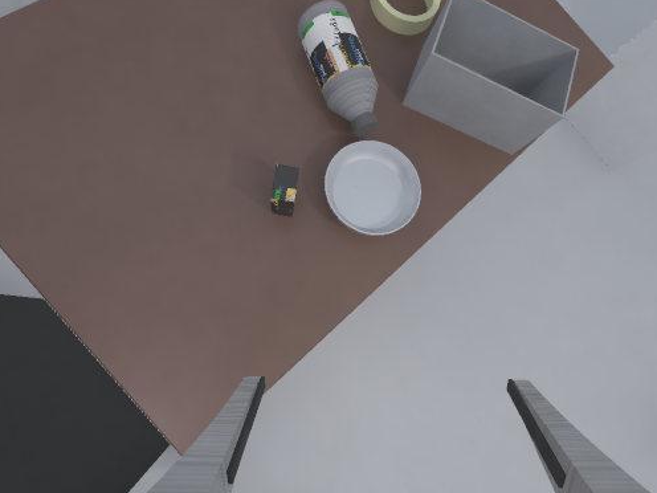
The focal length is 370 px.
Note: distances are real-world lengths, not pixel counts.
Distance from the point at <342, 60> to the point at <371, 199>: 6.3 inches
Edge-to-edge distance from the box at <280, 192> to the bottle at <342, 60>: 3.5 inches
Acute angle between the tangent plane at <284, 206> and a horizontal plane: 89 degrees
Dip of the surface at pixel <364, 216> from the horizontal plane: 0 degrees
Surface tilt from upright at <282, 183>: 90 degrees
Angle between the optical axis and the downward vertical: 14 degrees
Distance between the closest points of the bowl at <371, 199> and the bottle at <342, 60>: 0.4 inches
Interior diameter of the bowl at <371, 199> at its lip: 4.4 inches
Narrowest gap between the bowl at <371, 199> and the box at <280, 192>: 1.2 inches
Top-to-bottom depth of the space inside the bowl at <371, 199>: 0.9 inches
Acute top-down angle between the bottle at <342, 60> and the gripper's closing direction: 67 degrees
